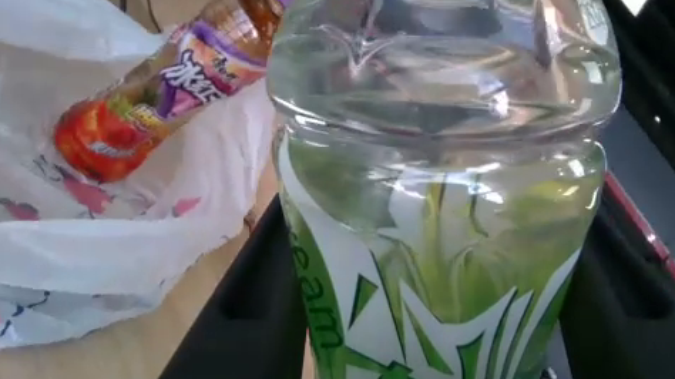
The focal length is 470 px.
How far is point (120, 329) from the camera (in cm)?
30.1
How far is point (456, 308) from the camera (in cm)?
8.1
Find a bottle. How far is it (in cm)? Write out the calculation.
Location: (208, 61)
Endpoints: (70, 163), (278, 7)
Size in the image = √((278 - 70)² + (163 - 7)²) = 260 px
Real size ≈ 19.2 cm
Distance from the camera = focal length × real size / size in the image = 470 × 19.2 / 260 = 34.7 cm
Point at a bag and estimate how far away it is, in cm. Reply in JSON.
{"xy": [70, 250], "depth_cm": 23.1}
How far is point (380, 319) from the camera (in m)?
0.084
